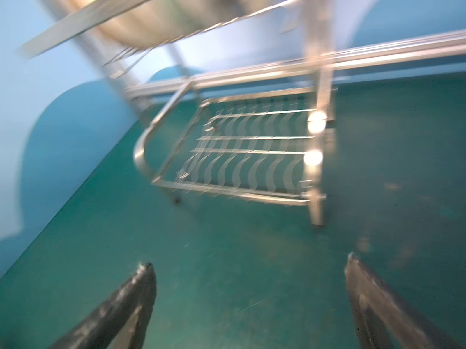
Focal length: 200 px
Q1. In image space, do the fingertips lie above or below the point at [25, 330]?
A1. above

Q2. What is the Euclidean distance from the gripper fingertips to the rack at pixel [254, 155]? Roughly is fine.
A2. 15 in

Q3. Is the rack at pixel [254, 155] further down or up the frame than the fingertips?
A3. up

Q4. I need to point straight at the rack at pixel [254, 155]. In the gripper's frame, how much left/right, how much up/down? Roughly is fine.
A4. right: 1 in, down: 4 in

